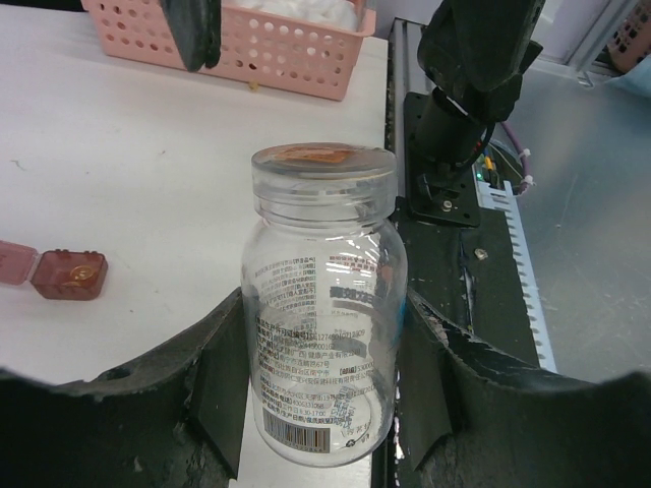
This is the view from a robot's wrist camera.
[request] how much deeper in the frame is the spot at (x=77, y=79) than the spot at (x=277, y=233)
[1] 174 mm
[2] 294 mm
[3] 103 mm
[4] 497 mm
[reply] 2
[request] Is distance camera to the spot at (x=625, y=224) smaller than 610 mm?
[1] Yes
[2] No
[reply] 1
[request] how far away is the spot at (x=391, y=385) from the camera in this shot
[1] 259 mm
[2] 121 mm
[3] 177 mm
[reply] 2
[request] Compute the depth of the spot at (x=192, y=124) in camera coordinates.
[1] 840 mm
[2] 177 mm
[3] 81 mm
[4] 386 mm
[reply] 4
